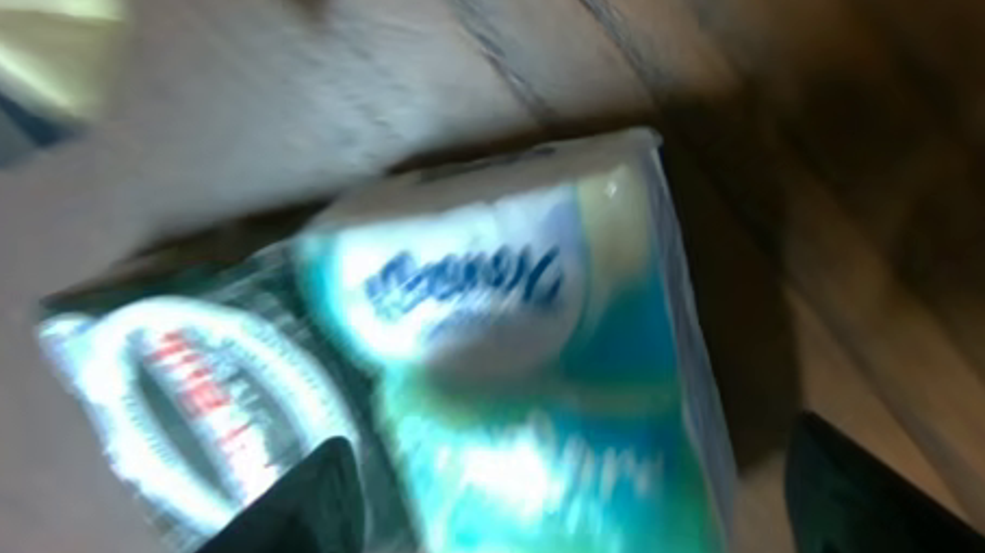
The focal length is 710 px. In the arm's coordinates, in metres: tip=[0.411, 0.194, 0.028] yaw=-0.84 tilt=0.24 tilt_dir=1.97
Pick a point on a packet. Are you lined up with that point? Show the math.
Packet: at (495, 280)
Where the gripper would land: (564, 450)
Error right in the image ≈ -0.011 m
Error up in the image ≈ 0.024 m
Image right, in the arm's axes = (cos(yaw), sin(yaw)) = (cos(-0.84), sin(-0.84)) = (0.667, -0.745)
Image up, in the arm's axes = (-sin(yaw), cos(yaw)) = (0.745, 0.667)
Move = error right × image right + error up × image up = -0.011 × (0.667, -0.745) + 0.024 × (0.745, 0.667) = (0.011, 0.024) m
Goal = tip + move = (0.411, 0.194) + (0.011, 0.024) = (0.422, 0.218) m
Distance to move = √(0.011² + 0.024²) = 0.026 m
Lined up (within 0.02 m)? 0.026 ≥ 0.02, so no
